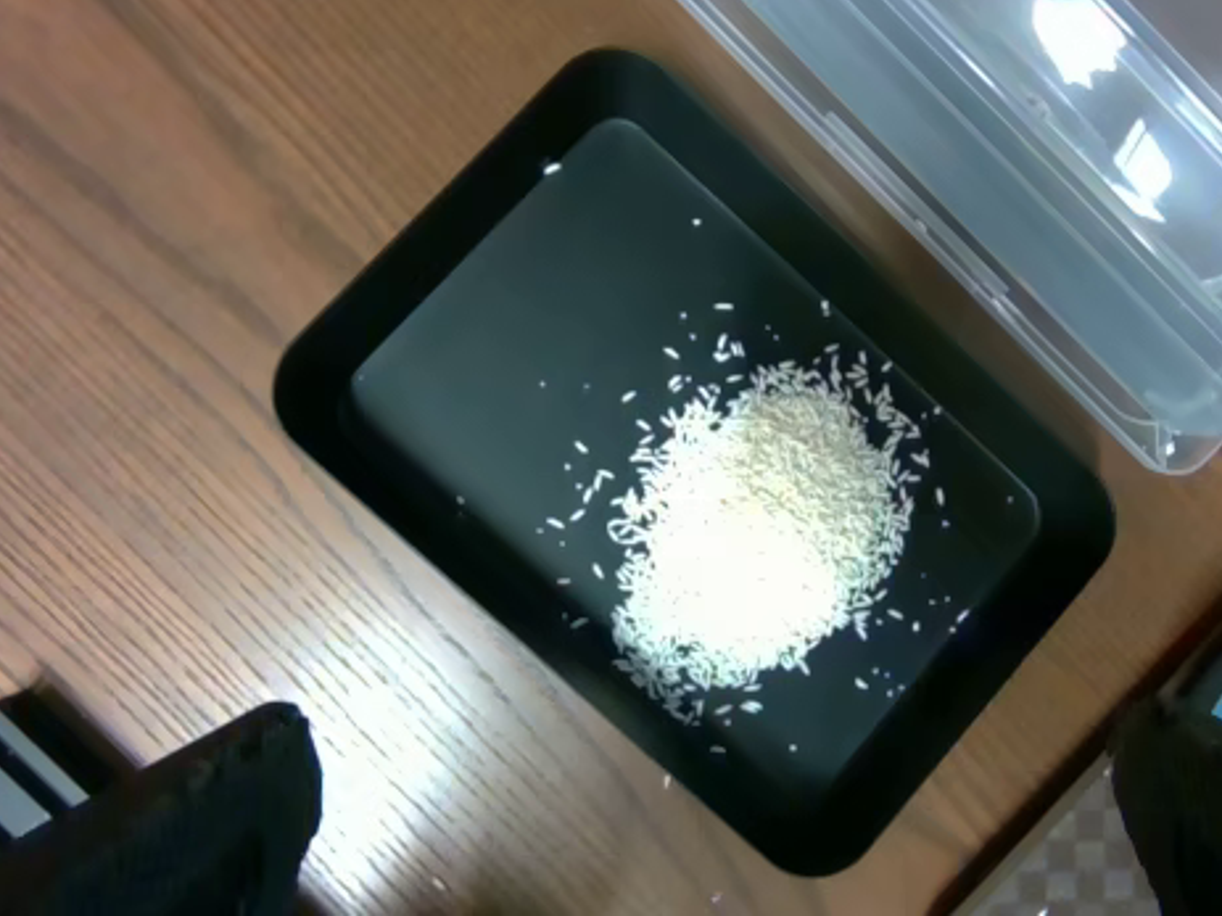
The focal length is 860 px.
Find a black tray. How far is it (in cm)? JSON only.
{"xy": [613, 225], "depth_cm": 34.8}
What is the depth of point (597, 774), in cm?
33.9
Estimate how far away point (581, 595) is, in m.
0.340
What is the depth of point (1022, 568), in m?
0.357
